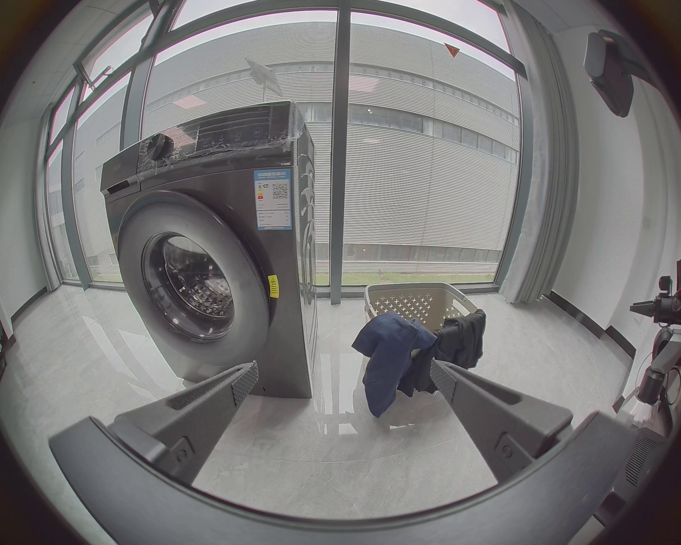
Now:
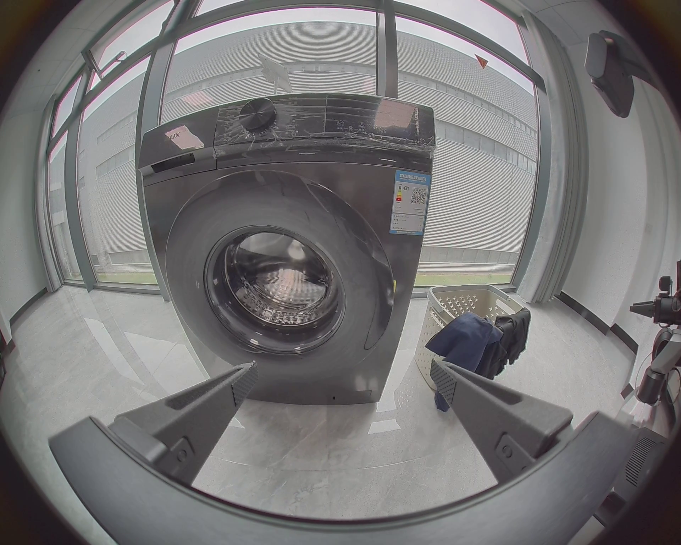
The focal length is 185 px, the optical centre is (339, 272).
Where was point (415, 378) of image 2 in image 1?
[358, 379]
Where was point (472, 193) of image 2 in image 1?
[442, 187]
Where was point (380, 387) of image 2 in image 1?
[304, 382]
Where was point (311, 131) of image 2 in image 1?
[187, 153]
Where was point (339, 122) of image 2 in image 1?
[205, 141]
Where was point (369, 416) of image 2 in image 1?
[302, 411]
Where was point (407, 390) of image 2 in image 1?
[346, 391]
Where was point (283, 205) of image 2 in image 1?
[174, 215]
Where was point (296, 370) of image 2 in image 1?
[215, 356]
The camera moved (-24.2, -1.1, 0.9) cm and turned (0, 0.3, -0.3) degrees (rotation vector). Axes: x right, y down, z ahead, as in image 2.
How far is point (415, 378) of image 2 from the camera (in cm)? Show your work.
Same point in image 1: (358, 379)
Lens distortion: too large to triangulate
Depth by eye ≈ 66.7 cm
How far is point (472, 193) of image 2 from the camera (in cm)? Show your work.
Same point in image 1: (442, 187)
Lens distortion: too large to triangulate
Depth by eye ≈ 105.0 cm
